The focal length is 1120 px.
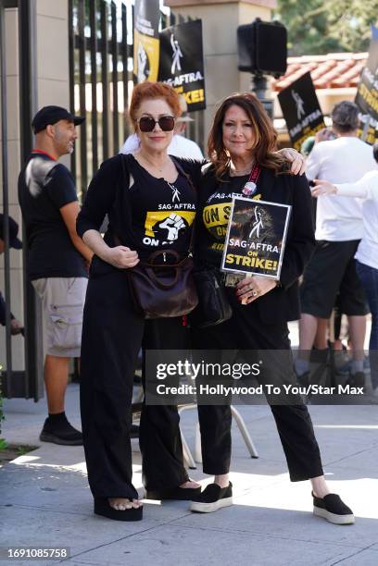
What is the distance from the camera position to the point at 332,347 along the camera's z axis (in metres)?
9.16

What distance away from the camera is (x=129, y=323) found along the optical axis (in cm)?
499

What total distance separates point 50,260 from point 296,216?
2094 millimetres

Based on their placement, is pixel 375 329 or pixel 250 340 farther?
pixel 375 329

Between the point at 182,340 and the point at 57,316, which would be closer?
the point at 182,340

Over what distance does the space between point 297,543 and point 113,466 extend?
36.0 inches

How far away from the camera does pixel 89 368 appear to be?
16.5ft

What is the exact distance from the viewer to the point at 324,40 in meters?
34.2

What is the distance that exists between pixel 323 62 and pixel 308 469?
15.9 m

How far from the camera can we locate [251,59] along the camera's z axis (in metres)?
10.1

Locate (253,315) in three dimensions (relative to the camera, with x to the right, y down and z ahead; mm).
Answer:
(289, 148, 5004)

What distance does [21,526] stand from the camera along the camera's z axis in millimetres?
4863

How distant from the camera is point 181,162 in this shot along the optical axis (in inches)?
206

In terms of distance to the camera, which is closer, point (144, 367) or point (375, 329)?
point (144, 367)

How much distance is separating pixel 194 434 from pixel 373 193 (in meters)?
2.22

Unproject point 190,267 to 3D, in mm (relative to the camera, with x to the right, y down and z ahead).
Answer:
(6, -69, 5039)

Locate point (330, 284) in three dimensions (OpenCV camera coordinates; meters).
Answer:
(1.08, 0.01, 8.49)

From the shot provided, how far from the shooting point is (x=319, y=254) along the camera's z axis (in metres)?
8.55

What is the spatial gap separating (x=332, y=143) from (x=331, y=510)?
4.14m

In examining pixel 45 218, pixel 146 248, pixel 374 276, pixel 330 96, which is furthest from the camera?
pixel 330 96

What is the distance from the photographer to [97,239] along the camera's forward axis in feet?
16.3

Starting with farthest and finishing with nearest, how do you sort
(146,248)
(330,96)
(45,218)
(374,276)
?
(330,96) → (374,276) → (45,218) → (146,248)

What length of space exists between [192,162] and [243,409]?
2.88 m
